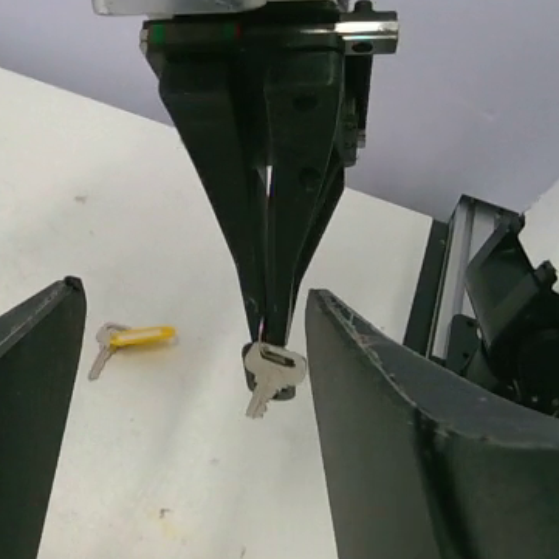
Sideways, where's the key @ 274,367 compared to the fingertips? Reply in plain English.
Roughly 2.7 centimeters to the right.
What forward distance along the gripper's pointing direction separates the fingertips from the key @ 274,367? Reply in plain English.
About 2.0 centimeters, forward only.
